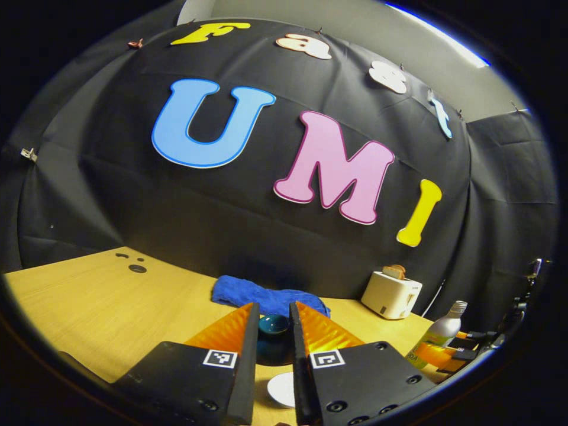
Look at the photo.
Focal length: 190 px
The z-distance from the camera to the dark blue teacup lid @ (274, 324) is 4 in.
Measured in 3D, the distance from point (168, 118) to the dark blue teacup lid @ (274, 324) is 24 in.
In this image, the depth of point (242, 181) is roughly 20 in.
